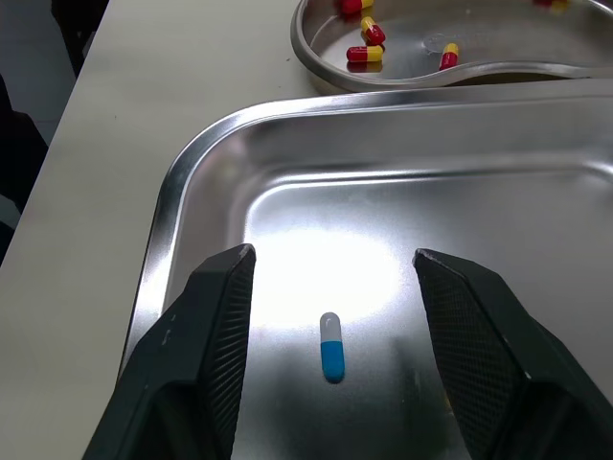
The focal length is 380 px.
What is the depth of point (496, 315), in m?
0.07
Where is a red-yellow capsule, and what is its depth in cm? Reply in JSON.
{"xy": [356, 53], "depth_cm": 19.2}
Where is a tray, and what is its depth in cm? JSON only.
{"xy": [492, 176], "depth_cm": 16.2}
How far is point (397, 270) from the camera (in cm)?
14.5
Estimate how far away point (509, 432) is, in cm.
6.2
